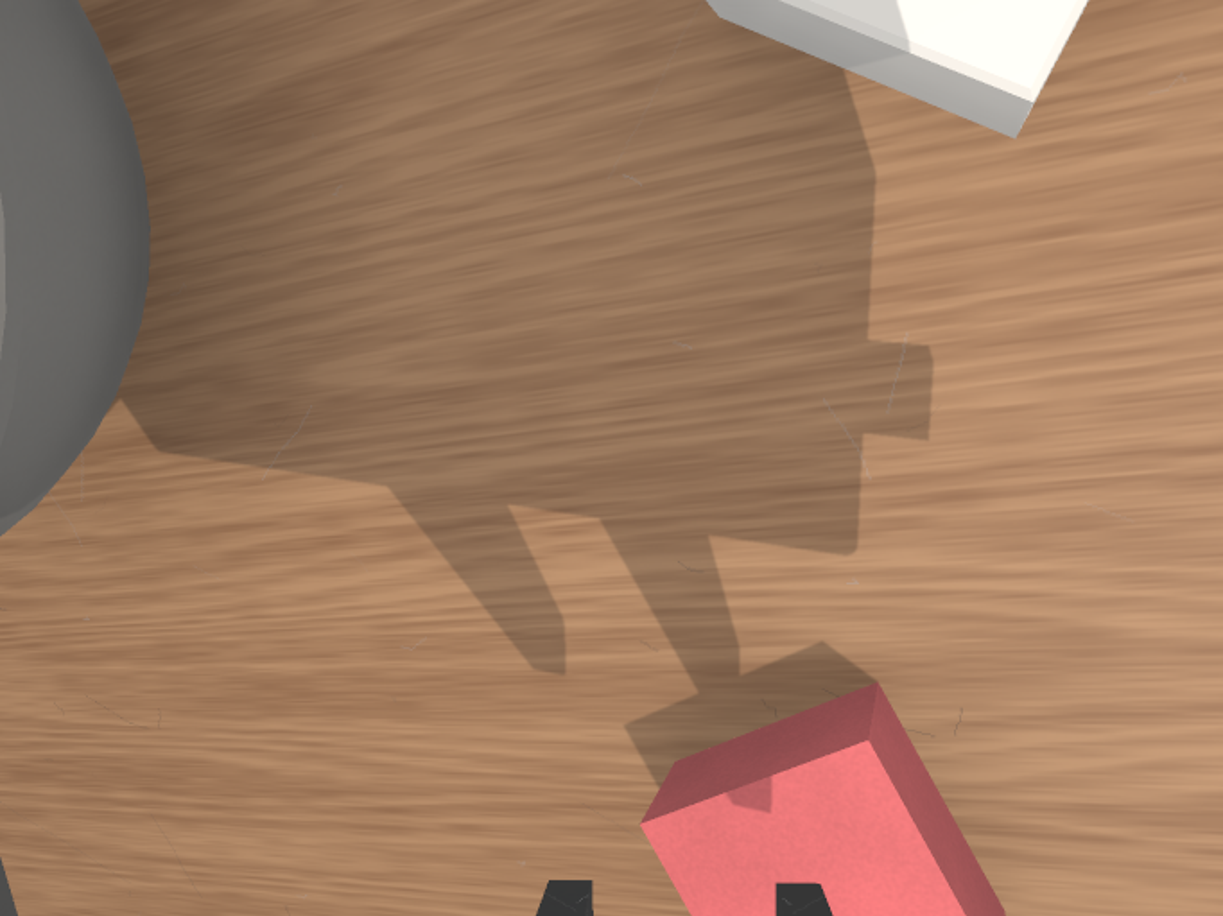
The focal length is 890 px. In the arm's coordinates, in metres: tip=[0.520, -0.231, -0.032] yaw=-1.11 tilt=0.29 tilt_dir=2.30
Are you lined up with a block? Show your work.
Block: pixel (831, 829)
Going straight down, the gripper lands at: (726, 810)
Error right in the image ≈ 0.015 m
Error up in the image ≈ 0.000 m
Image right, in the arm's axes = (cos(yaw), sin(yaw)) = (cos(-1.11), sin(-1.11)) = (0.445, -0.896)
Image up, in the arm's axes = (-sin(yaw), cos(yaw)) = (0.896, 0.445)
Move = error right × image right + error up × image up = 0.015 × (0.445, -0.896) + 0.000 × (0.896, 0.445) = (0.007, -0.013) m
Target = tip + move = (0.520, -0.231) + (0.007, -0.013) = (0.527, -0.244) m
Length of the move = √(0.007² + (-0.013)²) = 0.015 m
Lined up (within 0.02 m)? 0.015 < 0.02, so yes
